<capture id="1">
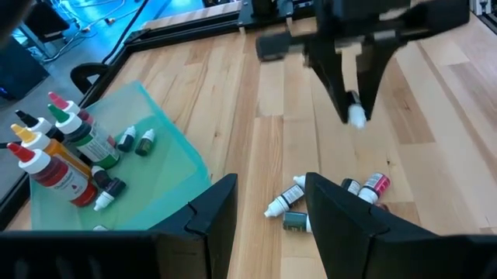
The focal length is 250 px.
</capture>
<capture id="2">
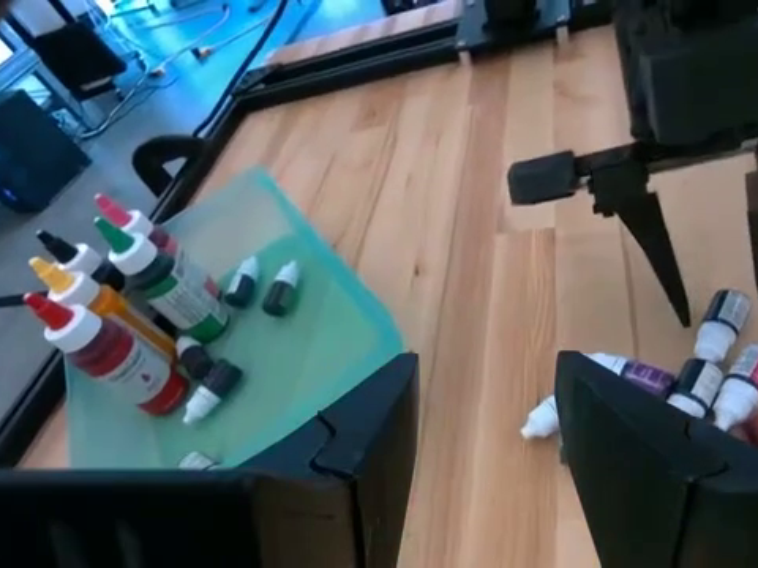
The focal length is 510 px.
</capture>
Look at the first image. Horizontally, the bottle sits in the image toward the left.
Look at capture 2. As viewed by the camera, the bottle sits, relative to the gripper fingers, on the left.
